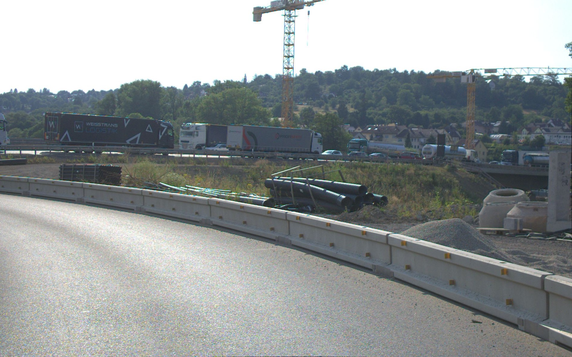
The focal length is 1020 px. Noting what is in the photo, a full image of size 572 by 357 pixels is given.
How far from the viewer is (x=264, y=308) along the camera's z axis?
10.2 metres

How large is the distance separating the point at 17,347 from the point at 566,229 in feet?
56.0

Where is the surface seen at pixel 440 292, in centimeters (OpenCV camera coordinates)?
(162, 122, 1060)

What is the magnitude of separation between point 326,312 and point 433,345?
1.70 meters

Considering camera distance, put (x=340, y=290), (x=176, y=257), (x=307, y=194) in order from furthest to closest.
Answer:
(x=307, y=194) > (x=176, y=257) > (x=340, y=290)

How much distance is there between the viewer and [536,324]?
854 centimetres

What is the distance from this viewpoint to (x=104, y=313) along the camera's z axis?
9815mm

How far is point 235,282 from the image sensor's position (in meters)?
11.9

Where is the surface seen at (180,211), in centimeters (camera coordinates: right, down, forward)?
(-219, 76, 2163)

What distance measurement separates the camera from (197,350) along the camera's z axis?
790 centimetres

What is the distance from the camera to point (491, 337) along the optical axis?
27.9ft

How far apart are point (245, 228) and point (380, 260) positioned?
5.78 metres

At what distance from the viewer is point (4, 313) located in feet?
32.3

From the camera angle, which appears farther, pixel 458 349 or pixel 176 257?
pixel 176 257

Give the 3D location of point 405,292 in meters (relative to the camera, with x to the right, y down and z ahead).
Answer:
(1.32, 1.27, 11.08)

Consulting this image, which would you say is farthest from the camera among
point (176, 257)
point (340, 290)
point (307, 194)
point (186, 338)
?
point (307, 194)

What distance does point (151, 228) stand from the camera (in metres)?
19.0

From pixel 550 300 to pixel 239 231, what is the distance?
34.8 feet

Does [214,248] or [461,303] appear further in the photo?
[214,248]

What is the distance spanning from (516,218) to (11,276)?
1449 cm

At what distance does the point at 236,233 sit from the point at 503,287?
9.25 m

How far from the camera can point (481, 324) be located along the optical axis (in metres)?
9.20

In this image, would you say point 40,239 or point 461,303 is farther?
point 40,239
